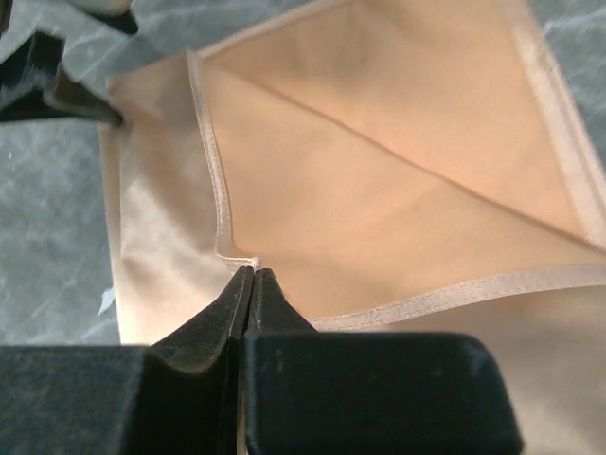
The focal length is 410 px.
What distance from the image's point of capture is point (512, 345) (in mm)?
177

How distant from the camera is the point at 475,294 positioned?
0.180 metres

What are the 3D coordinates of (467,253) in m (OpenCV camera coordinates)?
(0.073, 0.012, 0.188)

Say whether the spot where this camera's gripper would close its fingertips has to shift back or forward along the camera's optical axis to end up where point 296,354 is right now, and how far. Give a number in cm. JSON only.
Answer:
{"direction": "back", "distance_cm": 11.5}

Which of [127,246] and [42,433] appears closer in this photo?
[42,433]

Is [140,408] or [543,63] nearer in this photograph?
[140,408]

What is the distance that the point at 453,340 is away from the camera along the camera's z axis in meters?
0.035

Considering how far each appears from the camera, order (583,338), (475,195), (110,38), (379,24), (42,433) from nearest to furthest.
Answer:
1. (42,433)
2. (583,338)
3. (475,195)
4. (379,24)
5. (110,38)

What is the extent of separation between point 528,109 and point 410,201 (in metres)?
0.066

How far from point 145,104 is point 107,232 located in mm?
85

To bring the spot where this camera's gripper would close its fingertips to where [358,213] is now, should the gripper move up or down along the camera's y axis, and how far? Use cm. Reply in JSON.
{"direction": "up", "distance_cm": 2.5}

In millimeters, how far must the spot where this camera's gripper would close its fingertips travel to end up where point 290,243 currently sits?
66

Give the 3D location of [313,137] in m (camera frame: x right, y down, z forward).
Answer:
(0.005, -0.047, 0.217)

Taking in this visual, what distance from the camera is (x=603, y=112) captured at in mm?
183

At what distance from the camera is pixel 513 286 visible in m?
0.174

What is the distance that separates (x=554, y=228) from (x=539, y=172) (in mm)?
26

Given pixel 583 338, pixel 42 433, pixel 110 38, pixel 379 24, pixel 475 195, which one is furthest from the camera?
pixel 110 38

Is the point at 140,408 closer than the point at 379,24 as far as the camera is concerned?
Yes

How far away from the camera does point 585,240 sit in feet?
0.579

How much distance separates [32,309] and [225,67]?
20.4cm

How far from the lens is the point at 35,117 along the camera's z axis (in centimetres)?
22.2

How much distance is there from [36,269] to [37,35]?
178 mm

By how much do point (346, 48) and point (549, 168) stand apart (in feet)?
0.381

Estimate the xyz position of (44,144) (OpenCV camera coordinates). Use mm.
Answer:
(-187, -60, 283)

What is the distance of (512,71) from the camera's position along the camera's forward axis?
0.644ft

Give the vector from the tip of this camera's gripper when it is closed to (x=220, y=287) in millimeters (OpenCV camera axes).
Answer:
(-27, 14, 68)

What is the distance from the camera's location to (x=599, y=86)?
18.5cm
